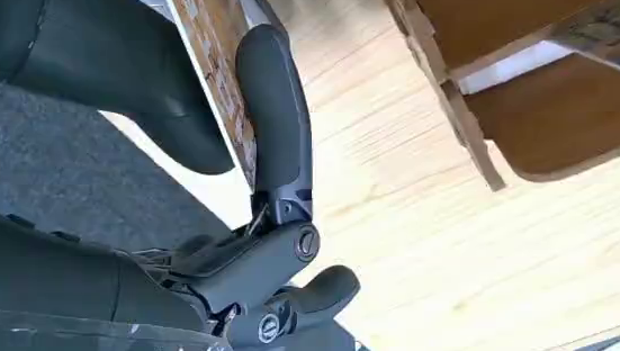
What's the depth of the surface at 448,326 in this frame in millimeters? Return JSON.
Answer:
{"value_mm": 446}
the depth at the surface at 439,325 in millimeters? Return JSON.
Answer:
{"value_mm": 443}
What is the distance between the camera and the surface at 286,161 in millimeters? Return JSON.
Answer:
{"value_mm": 127}
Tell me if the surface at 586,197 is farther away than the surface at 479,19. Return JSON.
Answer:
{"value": true}
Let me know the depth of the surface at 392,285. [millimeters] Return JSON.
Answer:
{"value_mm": 395}
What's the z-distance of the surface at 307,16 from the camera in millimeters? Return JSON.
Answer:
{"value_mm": 236}
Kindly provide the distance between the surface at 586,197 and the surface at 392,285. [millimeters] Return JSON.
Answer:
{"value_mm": 151}
